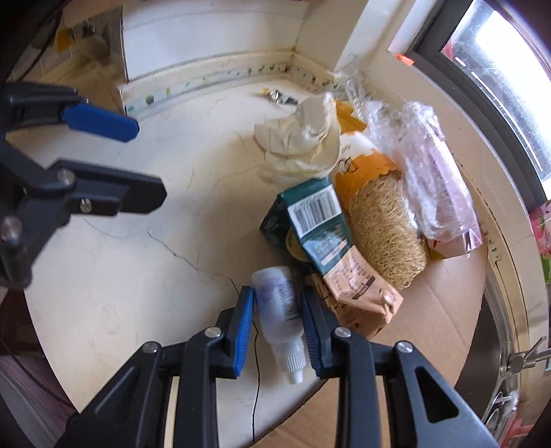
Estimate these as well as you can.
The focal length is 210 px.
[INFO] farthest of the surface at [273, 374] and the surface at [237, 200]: the surface at [237, 200]
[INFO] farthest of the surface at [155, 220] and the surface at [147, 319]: the surface at [155, 220]
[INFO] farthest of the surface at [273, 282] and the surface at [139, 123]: the surface at [139, 123]
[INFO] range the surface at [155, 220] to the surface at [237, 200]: 0.065 m
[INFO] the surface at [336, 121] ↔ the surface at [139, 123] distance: 0.201 m
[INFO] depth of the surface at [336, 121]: 0.130 m
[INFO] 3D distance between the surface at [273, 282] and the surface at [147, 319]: 0.087 m
